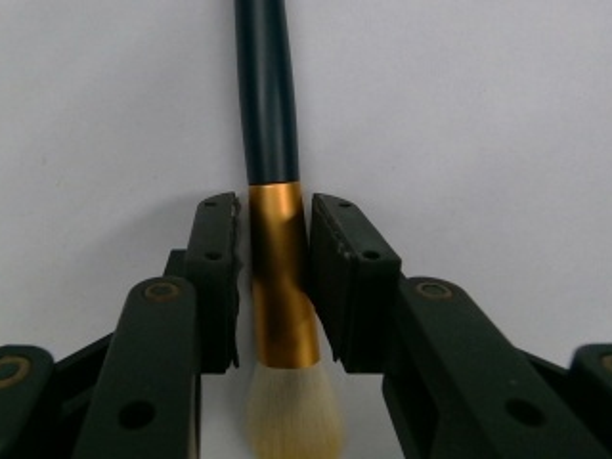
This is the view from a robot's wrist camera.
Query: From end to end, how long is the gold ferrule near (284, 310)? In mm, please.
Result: ~42 millimetres
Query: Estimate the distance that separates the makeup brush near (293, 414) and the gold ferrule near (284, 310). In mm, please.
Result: ~24 millimetres
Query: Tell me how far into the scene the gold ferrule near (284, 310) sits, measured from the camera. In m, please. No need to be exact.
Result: ~0.09 metres
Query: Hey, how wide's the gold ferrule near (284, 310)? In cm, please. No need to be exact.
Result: ~1 centimetre
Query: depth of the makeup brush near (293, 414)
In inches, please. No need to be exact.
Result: ~4 inches
